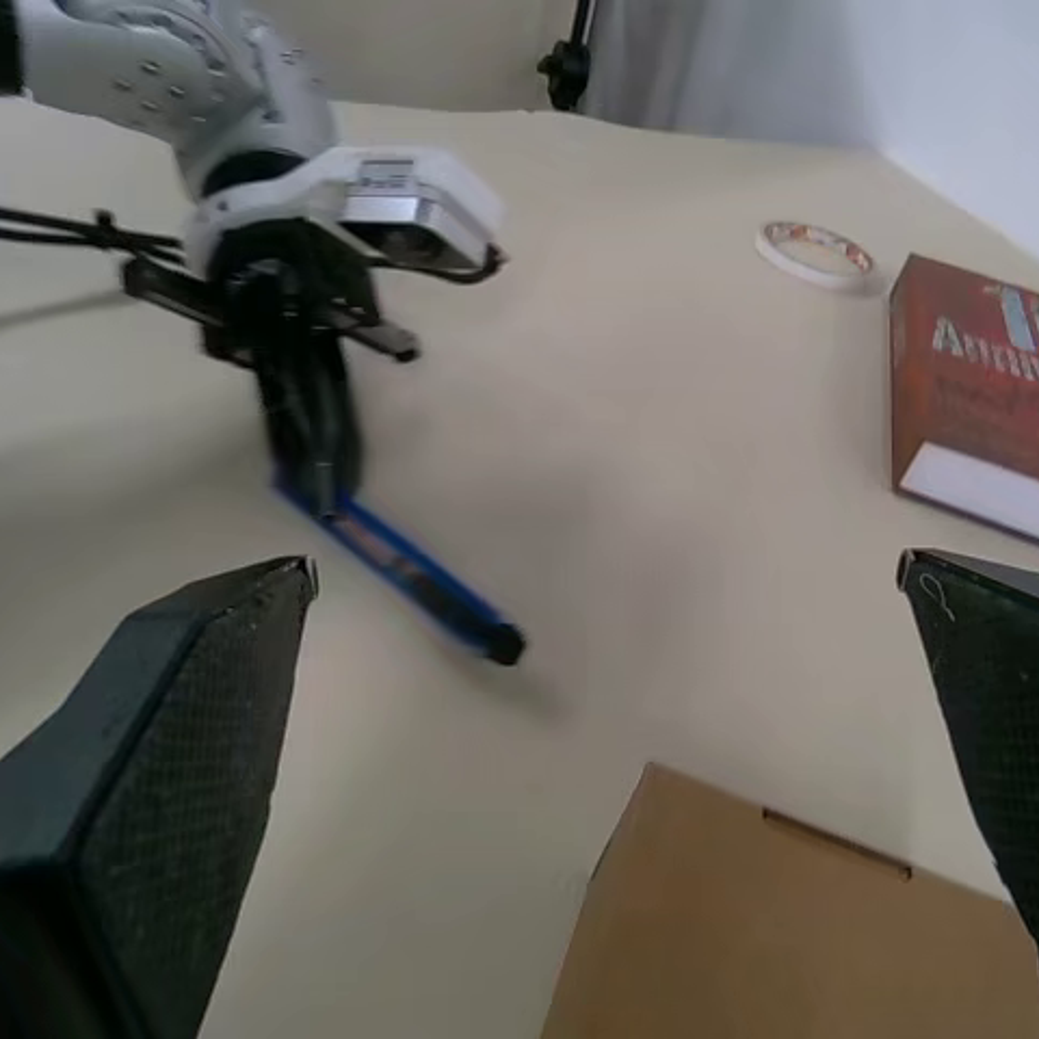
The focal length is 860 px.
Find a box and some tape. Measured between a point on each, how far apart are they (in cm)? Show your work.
Box: at (732, 921), depth ≈ 17.2 cm
Tape: at (776, 232), depth ≈ 63.1 cm
Gap across the image ≈ 31.7 cm
Depth gap = 63.1 − 17.2 = 45.9 cm
Distance = √(gap across the image² + depth gap²) = √(31.7² + 45.9²) = 55.8 cm
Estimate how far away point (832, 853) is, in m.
0.189
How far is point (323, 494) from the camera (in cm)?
29.2
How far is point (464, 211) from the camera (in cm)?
28.9
